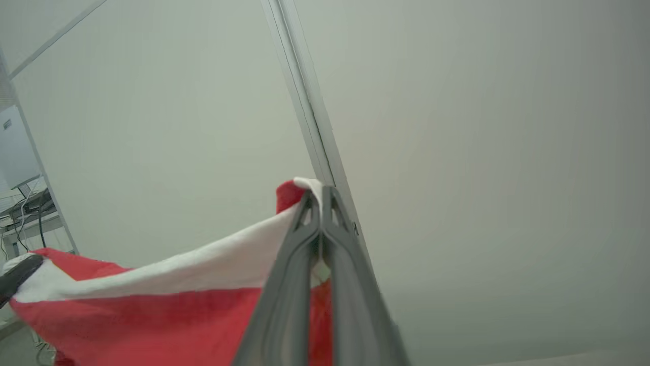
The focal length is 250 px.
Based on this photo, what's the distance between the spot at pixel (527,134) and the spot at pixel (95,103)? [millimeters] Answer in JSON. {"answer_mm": 1145}
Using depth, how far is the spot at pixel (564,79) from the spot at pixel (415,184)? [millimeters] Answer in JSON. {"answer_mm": 334}
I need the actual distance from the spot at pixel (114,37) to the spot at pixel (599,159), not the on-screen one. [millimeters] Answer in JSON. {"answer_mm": 1216}
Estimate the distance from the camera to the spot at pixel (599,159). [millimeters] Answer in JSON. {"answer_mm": 443}
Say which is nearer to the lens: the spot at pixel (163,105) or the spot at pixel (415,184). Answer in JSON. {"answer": "spot at pixel (415,184)"}
